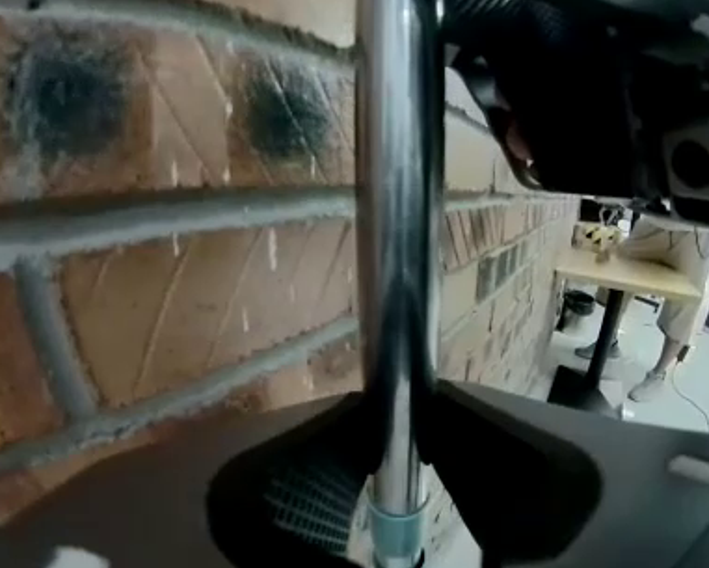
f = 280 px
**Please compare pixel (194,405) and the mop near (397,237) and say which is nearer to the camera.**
the mop near (397,237)

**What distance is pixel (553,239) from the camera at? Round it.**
approx. 0.74 meters

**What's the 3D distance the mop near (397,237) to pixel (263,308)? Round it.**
approx. 0.06 meters

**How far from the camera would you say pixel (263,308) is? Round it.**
approx. 0.11 meters

